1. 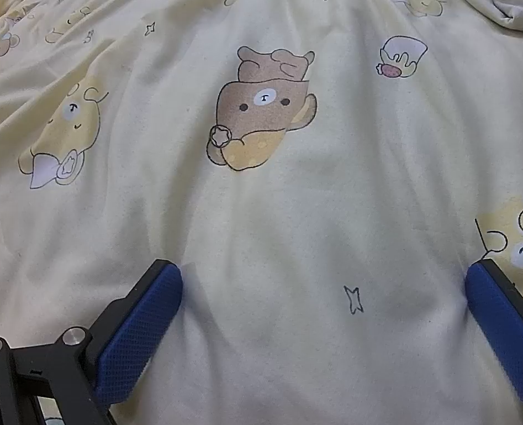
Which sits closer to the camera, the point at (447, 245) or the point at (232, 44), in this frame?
the point at (447, 245)
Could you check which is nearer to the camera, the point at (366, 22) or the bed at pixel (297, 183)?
the bed at pixel (297, 183)
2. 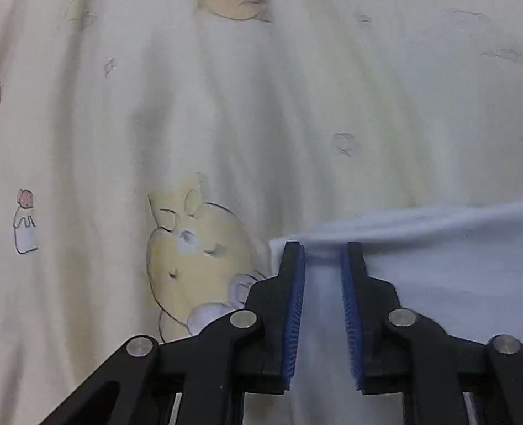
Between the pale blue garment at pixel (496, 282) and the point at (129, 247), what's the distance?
5.3 inches
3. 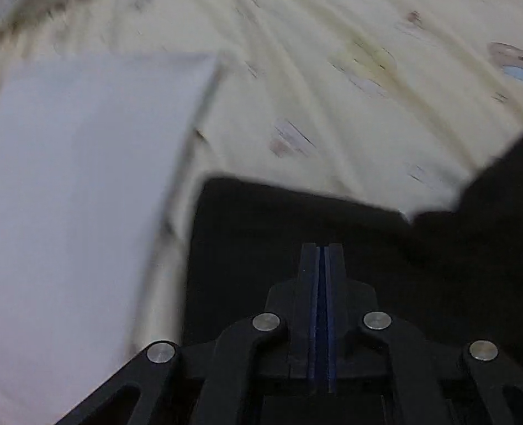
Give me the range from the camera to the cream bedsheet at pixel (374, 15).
10.6 inches
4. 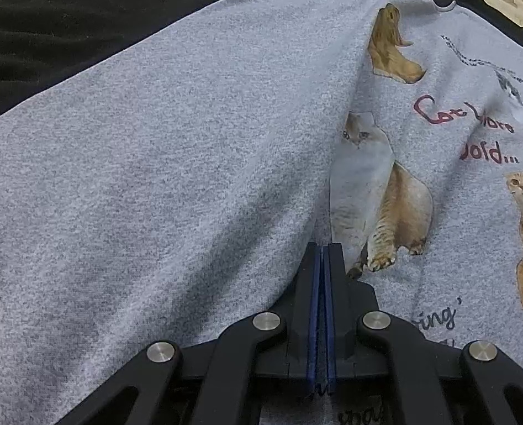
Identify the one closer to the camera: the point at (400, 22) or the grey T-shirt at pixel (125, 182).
the grey T-shirt at pixel (125, 182)
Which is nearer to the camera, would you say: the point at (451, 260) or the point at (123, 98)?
the point at (451, 260)
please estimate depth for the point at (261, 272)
3.9 inches
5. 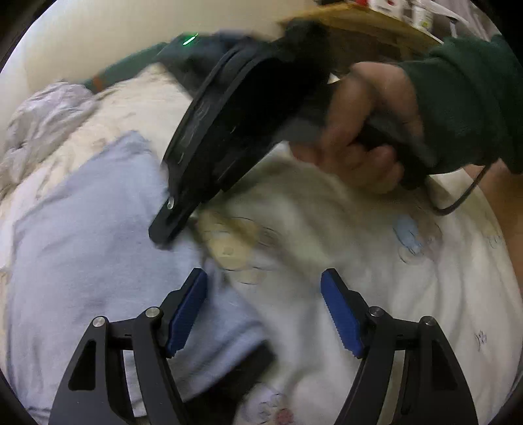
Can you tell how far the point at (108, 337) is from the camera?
2.2 inches
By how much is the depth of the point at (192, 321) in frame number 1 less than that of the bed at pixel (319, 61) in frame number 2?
1.4 inches
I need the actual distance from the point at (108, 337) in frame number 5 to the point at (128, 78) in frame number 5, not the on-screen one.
56.4 inches
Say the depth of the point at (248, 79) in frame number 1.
5.6 inches
